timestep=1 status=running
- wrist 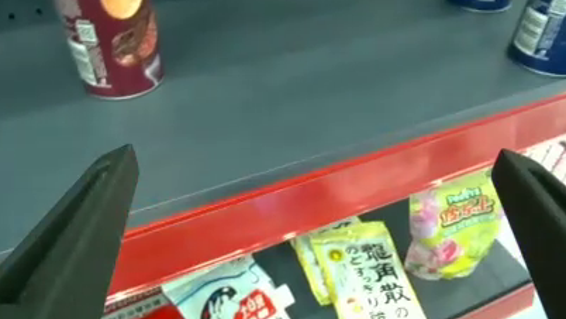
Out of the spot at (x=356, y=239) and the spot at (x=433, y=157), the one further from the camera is the spot at (x=356, y=239).
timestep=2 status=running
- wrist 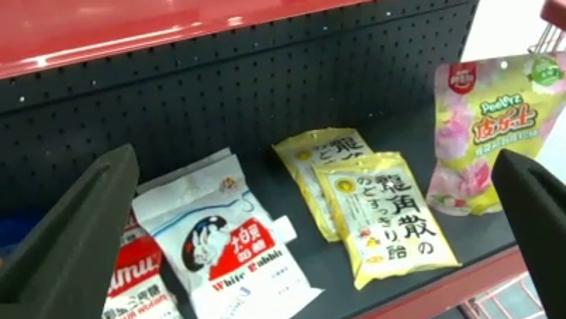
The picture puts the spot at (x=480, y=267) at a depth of 0.562 m.
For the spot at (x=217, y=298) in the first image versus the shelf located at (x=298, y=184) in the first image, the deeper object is the spot at (x=217, y=298) in the first image.
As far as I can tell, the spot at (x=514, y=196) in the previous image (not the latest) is 0.123 m from the camera.
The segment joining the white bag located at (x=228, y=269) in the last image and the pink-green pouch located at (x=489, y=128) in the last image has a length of 0.341 m.
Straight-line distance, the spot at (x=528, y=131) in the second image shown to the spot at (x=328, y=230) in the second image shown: 0.269 m.
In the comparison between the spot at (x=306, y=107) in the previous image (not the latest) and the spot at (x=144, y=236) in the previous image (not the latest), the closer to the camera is the spot at (x=144, y=236) in the previous image (not the latest).
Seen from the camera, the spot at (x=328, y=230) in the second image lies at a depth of 0.577 m.
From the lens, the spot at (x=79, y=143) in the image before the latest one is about 0.329 m away.
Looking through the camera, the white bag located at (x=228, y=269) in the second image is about 0.502 m away.
